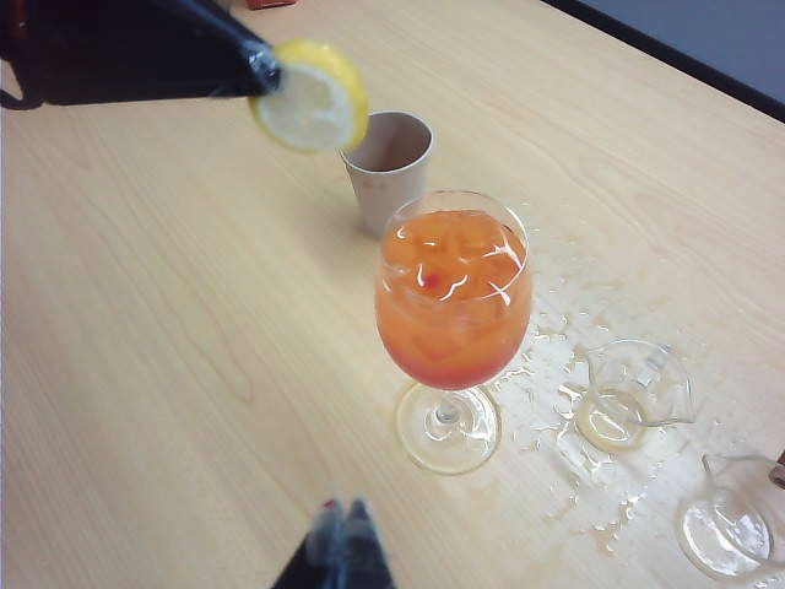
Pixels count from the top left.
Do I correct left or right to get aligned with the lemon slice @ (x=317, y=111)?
Left
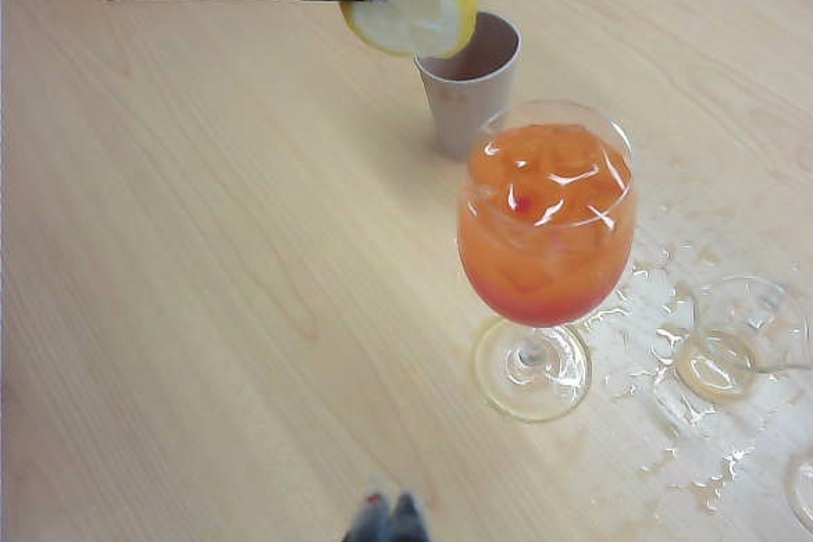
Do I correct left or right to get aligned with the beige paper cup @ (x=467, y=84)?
Right
